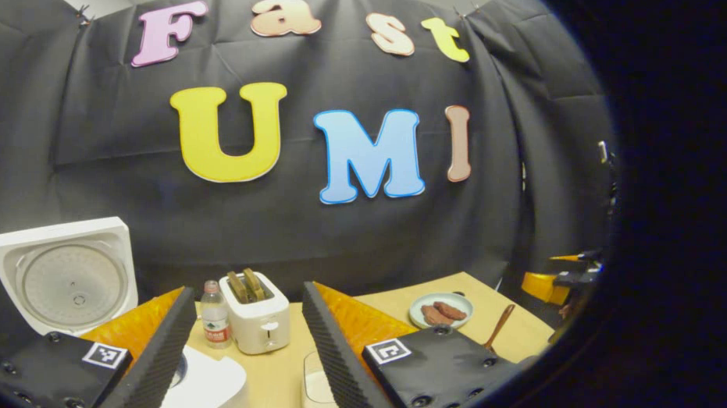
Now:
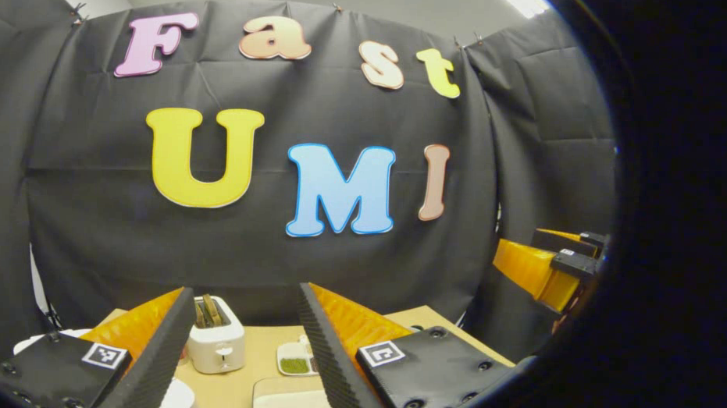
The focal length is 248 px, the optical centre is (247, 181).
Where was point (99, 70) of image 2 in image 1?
[116, 63]
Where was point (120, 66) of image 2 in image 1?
[137, 57]
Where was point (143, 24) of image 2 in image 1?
[153, 16]
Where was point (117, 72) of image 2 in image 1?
[134, 63]
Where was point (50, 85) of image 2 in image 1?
[67, 79]
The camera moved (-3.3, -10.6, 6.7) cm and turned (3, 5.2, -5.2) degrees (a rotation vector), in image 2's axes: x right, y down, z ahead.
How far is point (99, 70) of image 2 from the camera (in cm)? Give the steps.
Match in image 1: (116, 63)
Lens distortion: too large to triangulate
Depth ≈ 66.8 cm
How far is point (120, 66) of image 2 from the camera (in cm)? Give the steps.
Match in image 1: (137, 57)
Lens distortion: too large to triangulate
Depth ≈ 67.6 cm
